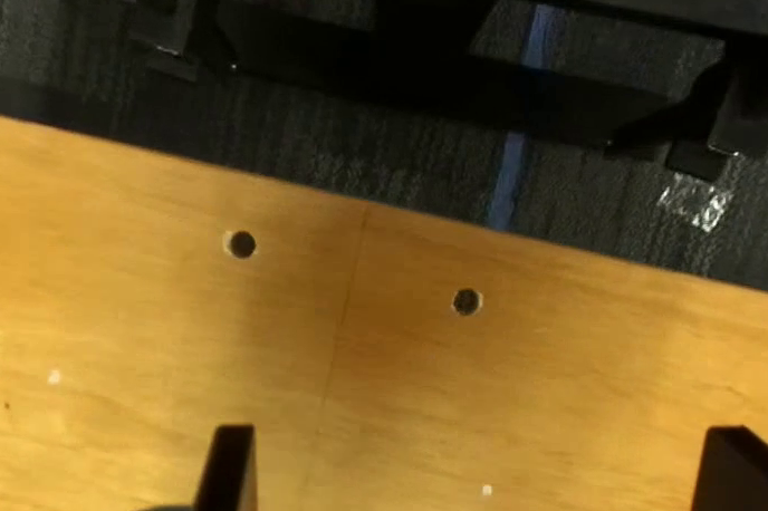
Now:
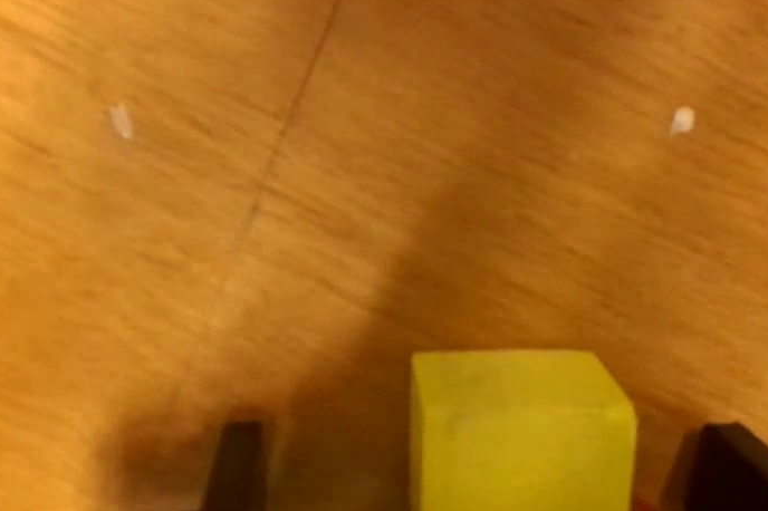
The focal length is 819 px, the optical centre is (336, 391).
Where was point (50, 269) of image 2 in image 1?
out of view
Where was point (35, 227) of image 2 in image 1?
out of view
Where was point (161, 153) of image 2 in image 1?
out of view
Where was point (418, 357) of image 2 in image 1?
out of view
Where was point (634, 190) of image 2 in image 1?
out of view
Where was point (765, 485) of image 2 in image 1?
on the gripper
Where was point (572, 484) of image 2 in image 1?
out of view
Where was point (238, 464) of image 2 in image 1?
on the gripper
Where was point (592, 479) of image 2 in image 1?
out of view
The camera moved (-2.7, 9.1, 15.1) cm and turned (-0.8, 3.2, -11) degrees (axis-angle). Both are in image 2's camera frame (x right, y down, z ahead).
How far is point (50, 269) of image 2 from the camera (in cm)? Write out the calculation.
Match in image 1: out of view, so can't triangulate
Estimated depth ≈ 15.7 cm
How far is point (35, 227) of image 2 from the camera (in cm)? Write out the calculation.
Match in image 1: out of view, so can't triangulate
Estimated depth ≈ 15.5 cm
